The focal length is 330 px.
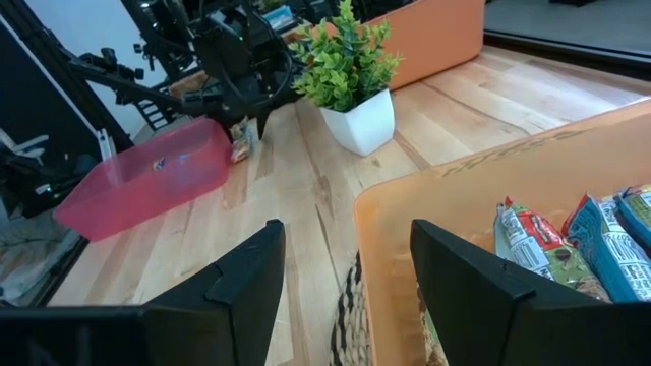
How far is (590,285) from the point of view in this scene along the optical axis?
0.169 m

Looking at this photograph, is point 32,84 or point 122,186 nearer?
point 122,186

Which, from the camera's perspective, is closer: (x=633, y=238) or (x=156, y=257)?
(x=633, y=238)

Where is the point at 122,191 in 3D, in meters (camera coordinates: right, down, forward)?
(-0.289, 0.017, 0.472)

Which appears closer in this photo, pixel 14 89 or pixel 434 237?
pixel 434 237

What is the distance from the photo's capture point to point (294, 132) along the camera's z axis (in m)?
0.564

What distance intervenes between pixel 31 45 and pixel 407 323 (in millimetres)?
757

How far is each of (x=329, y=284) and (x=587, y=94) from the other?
1.113 ft

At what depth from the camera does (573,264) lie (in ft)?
0.592

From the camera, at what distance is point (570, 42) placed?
16.59 inches

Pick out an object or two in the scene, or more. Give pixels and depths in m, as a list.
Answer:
- orange bin [427,193]: 0.233 m

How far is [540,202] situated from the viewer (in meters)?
0.230

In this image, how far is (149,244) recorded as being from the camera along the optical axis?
1.446 feet

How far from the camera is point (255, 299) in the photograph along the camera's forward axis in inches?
2.93

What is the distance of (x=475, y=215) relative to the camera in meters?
0.240

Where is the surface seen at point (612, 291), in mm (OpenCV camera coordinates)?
(144, 56, 163)

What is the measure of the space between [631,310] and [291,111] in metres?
0.650

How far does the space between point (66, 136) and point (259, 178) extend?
2856mm
